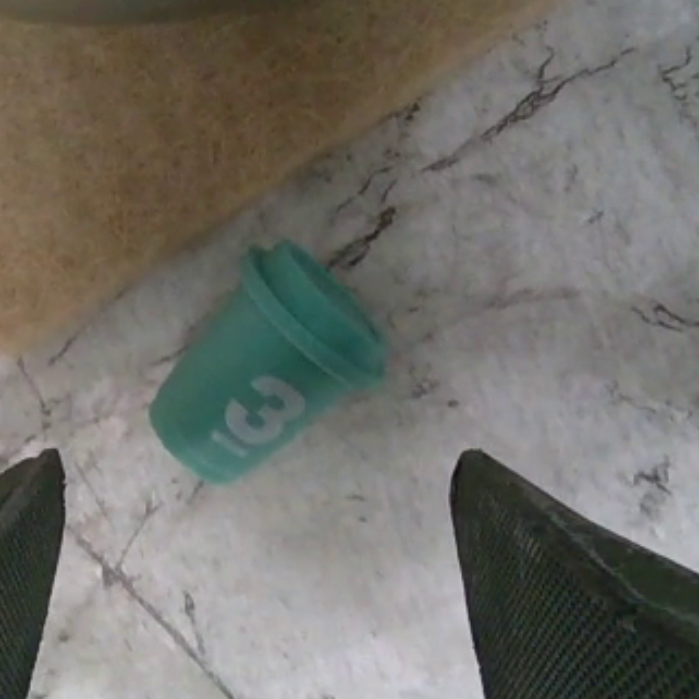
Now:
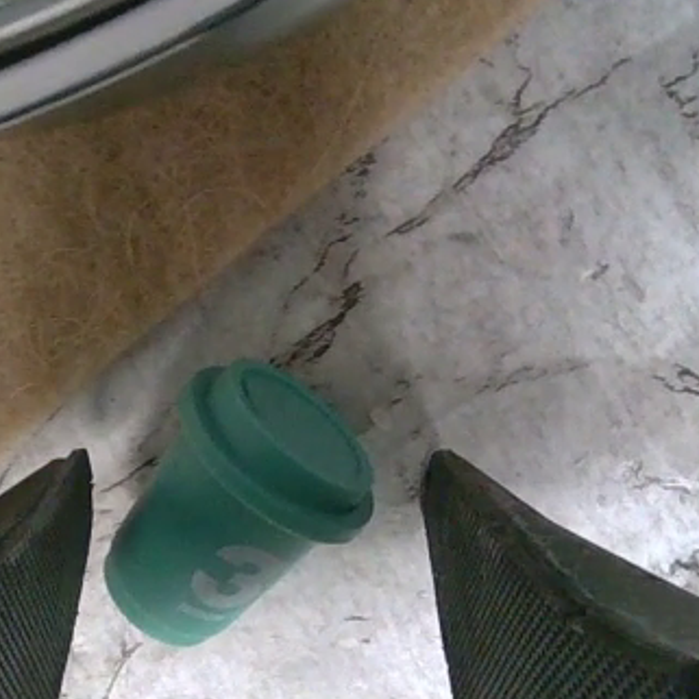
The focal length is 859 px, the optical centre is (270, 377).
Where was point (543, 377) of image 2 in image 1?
[539, 301]
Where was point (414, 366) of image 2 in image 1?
[432, 281]
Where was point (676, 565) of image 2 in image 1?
[639, 476]
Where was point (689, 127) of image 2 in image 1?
[678, 107]
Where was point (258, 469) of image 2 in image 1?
[296, 310]
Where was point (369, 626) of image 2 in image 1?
[367, 505]
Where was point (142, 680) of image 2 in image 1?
[160, 538]
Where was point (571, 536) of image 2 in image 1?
on the gripper
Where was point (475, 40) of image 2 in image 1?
[511, 15]
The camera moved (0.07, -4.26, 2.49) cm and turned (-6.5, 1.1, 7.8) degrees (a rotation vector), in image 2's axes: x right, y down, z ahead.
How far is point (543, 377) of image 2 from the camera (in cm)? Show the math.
Match in image 1: (539, 301)
Lens distortion: small
Without the rotation = (539, 301) rotated by (6.5, -1.1, -7.8) degrees = (506, 167)
Disparity in y = 167 − 377 = -210 px
Pixels from centre = 167 − 377 = -210 px
Depth = (focal length × move down − pixels from centre × move ahead) ÷ disparity = (859 × (-4.26) − (-210) × 2.49) ÷ (-210) = (-3659.34 − (-522.9)) ÷ (-210) = -3136.44 ÷ (-210) = 14.9 cm
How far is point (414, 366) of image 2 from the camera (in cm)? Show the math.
Match in image 1: (432, 281)
Lens distortion: small
Without the rotation = (432, 281) rotated by (6.5, -1.1, -7.8) degrees = (397, 161)
Disparity in y = 161 − 366 = -205 px
Pixels from centre = 161 − 377 = -216 px
Depth = (focal length × move down − pixels from centre × move ahead) ÷ disparity = (859 × (-4.26) − (-216) × 2.49) ÷ (-205) = (-3659.34 − (-537.84)) ÷ (-205) = -3121.5 ÷ (-205) = 15.2 cm
